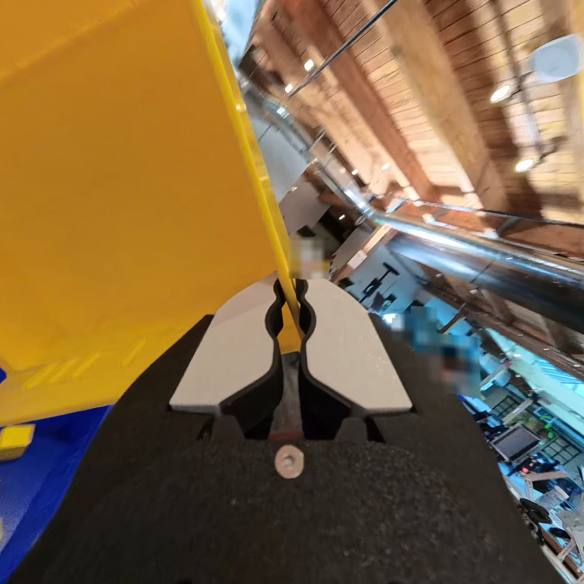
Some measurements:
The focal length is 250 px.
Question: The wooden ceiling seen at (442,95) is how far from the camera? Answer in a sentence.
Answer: I'd say 2.62 m.

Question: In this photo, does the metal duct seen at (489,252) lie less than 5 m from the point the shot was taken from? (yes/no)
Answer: yes

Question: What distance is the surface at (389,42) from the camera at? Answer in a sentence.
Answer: I'd estimate 2.36 m.

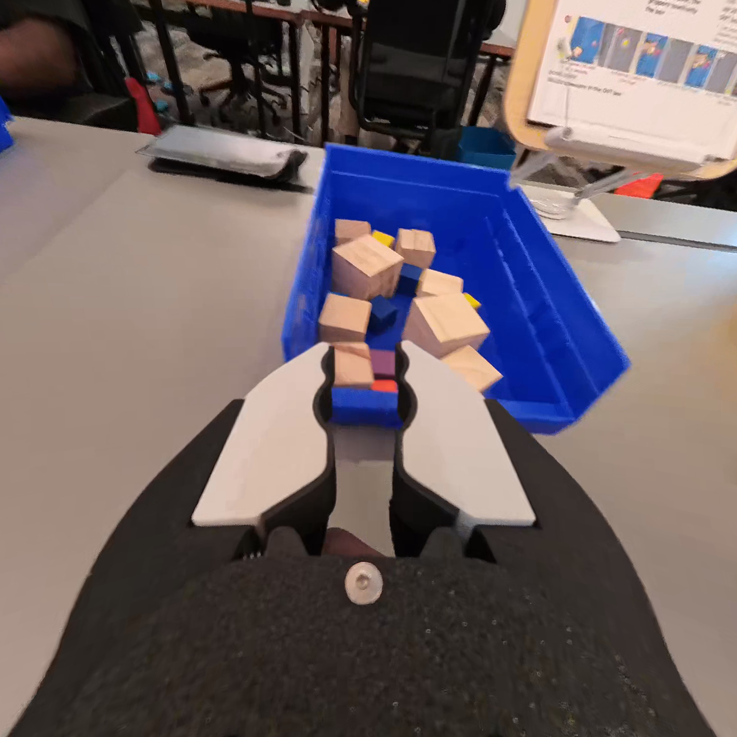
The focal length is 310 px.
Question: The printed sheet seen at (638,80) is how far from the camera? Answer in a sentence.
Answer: I'd say 0.36 m.

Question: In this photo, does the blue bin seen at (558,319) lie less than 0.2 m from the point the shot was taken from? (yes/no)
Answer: no

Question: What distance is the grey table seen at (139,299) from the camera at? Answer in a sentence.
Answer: I'd estimate 0.30 m.

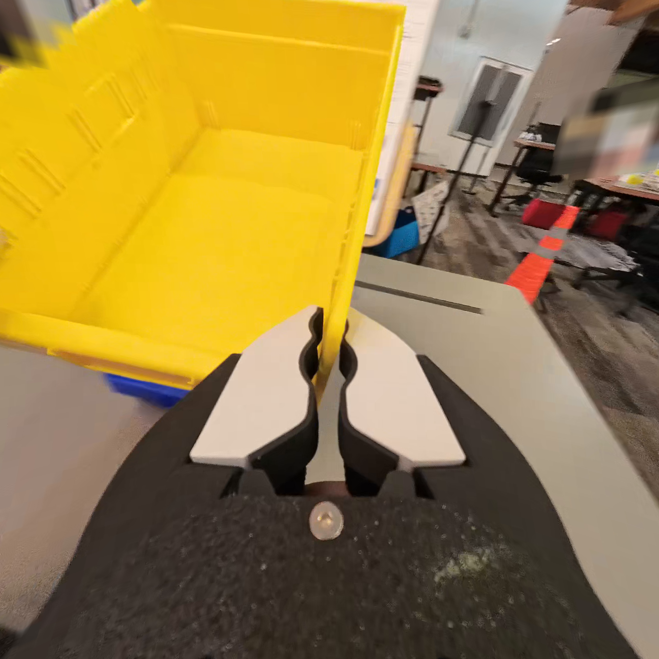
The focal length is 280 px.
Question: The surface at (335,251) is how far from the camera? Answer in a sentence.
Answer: I'd say 0.23 m.

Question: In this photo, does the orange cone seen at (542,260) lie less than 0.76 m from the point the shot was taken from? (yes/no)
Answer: no

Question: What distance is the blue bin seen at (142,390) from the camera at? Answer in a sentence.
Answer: I'd estimate 0.31 m.

